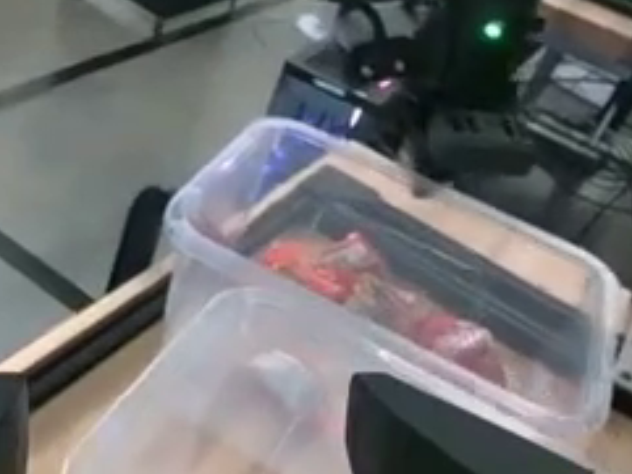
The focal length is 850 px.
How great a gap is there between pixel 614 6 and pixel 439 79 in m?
1.35

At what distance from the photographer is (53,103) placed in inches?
99.71

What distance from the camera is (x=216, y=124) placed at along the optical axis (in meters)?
2.74

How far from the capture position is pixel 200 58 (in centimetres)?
310.9

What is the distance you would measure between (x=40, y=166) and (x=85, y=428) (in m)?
1.85

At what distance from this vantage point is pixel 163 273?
0.65 meters

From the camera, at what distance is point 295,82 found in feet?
6.33

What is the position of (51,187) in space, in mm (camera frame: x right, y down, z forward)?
(-705, -135, 2184)

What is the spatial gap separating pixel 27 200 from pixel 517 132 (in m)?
1.79

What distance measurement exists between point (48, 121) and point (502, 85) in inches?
83.32

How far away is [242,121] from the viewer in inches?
110.53

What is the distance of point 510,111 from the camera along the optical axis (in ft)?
1.78

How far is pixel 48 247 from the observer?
197.8 cm

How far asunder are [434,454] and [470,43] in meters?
0.46

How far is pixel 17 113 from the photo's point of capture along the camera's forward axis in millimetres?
2420

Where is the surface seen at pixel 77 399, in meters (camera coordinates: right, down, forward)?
(-0.156, 0.107, 0.538)

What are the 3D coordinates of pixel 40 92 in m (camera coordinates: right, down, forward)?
(-0.861, -0.455, 2.566)

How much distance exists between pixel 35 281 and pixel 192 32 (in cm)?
166.3
